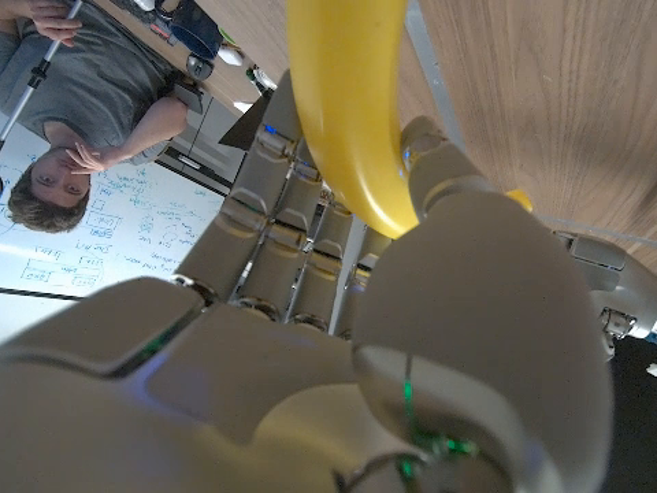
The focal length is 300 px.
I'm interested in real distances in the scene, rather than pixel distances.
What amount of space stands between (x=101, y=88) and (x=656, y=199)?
1461mm

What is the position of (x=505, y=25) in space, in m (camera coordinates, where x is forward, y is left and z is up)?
(0.216, -0.133, 0.152)

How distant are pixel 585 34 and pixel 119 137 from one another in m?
1.391

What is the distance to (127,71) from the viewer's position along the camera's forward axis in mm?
1127

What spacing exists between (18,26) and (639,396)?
2680 millimetres

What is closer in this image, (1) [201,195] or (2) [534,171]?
(2) [534,171]

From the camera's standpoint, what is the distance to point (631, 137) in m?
0.250

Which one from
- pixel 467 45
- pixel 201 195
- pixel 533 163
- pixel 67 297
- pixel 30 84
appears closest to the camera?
pixel 467 45

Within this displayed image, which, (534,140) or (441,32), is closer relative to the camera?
(441,32)

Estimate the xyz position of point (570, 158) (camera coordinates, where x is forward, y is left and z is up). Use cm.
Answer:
(31.5, -27.2, 9.2)

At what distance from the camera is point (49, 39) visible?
3.353 ft

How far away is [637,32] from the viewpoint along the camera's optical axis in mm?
177

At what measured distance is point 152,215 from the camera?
5.953 ft

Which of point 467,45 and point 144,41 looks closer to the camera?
point 467,45

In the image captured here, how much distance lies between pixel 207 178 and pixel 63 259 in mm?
783

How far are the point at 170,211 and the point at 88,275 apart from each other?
486mm

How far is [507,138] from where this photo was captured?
336 mm

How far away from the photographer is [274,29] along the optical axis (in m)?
0.352

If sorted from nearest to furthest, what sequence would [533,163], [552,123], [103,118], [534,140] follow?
[552,123] → [534,140] → [533,163] → [103,118]

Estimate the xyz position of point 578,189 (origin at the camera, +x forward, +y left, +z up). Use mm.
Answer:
(361, -324, 68)

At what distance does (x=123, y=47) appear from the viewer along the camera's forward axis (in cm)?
109.0

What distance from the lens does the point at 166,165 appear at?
180.5 centimetres

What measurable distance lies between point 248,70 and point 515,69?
2.436ft
